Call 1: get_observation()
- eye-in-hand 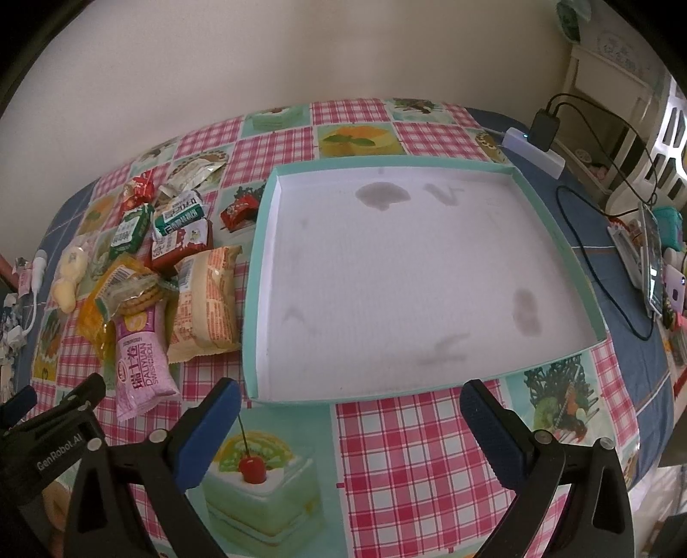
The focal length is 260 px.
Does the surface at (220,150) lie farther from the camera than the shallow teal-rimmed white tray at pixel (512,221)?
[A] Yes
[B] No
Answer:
[A]
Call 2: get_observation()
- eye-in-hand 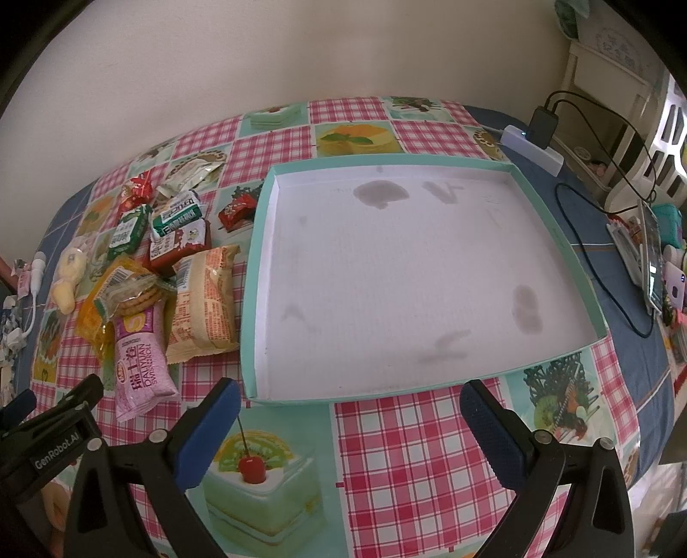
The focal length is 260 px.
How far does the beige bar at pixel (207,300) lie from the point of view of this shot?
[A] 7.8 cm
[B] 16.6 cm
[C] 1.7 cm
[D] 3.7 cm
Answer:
[B]
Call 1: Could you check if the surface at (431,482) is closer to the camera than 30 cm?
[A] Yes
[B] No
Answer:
[A]
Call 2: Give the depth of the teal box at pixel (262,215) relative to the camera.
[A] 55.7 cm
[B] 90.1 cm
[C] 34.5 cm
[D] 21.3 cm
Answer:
[D]
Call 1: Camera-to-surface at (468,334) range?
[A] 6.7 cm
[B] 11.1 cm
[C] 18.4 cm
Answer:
[C]
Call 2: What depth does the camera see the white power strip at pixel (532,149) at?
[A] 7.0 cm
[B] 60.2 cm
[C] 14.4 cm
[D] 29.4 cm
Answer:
[D]
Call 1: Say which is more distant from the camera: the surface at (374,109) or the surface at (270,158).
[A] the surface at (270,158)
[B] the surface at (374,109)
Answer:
[B]
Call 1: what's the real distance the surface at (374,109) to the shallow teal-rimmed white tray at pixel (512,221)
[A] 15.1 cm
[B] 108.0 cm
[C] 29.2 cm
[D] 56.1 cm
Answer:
[C]
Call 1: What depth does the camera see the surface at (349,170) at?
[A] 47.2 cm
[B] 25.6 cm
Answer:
[B]
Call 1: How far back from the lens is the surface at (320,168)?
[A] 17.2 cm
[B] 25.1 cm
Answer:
[B]
